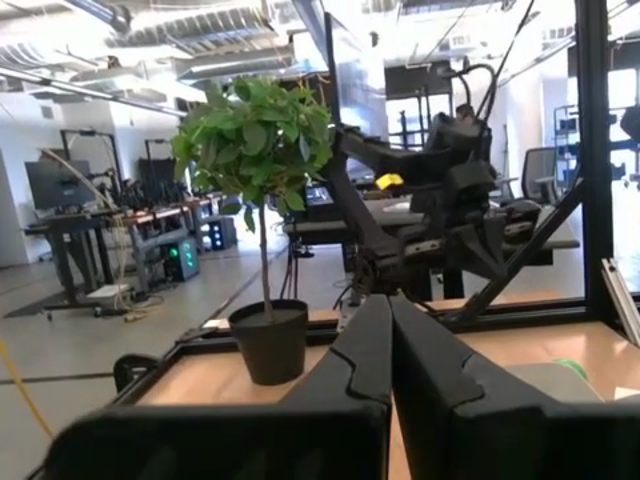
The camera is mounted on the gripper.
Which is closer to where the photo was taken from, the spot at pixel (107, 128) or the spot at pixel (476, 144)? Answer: the spot at pixel (476, 144)
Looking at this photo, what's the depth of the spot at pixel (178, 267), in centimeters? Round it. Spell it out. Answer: five hundred one centimetres
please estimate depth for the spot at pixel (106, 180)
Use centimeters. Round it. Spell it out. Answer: four hundred ninety-three centimetres
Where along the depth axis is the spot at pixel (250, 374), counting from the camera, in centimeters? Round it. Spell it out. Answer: sixty-four centimetres
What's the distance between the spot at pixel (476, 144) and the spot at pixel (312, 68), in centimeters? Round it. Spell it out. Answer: five hundred three centimetres
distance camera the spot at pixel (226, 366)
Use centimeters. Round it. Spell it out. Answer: seventy-two centimetres
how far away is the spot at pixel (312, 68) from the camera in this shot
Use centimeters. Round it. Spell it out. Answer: five hundred seventeen centimetres
